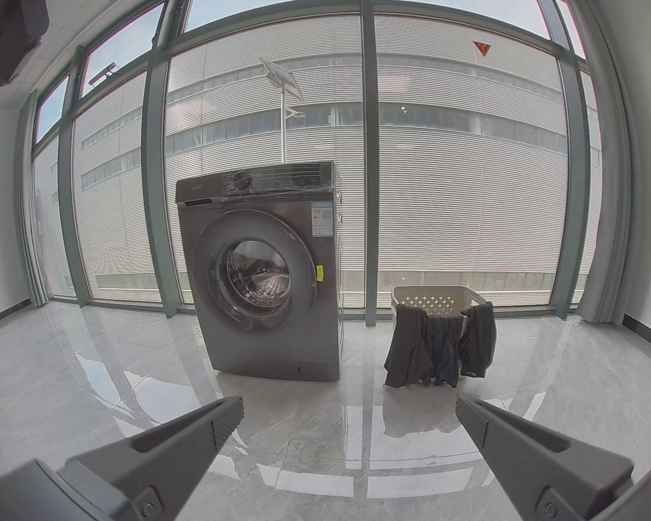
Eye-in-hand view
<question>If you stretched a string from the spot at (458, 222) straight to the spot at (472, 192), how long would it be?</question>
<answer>20.7 cm</answer>
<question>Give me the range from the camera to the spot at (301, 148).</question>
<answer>129.4 cm</answer>
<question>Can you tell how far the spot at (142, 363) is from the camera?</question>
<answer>97.0 cm</answer>
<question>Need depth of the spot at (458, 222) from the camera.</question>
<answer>126.4 cm</answer>
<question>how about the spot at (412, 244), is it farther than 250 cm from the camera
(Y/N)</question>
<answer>N</answer>
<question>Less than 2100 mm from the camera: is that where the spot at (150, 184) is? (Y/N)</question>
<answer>Y</answer>
